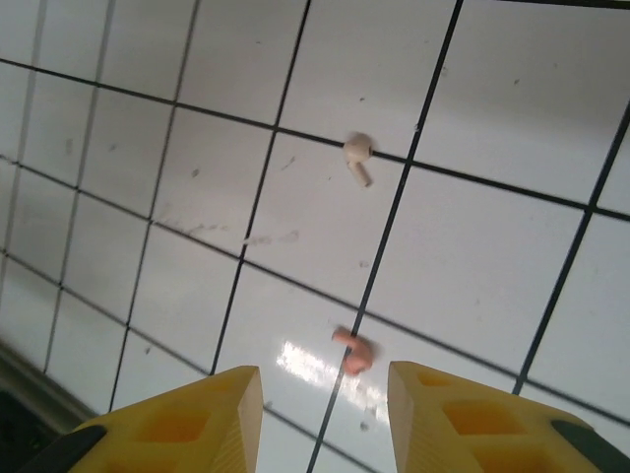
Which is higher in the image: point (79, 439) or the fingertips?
The fingertips
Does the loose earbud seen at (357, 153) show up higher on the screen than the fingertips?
Yes
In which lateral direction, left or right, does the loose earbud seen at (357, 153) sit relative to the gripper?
Right
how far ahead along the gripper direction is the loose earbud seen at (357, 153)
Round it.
18 cm
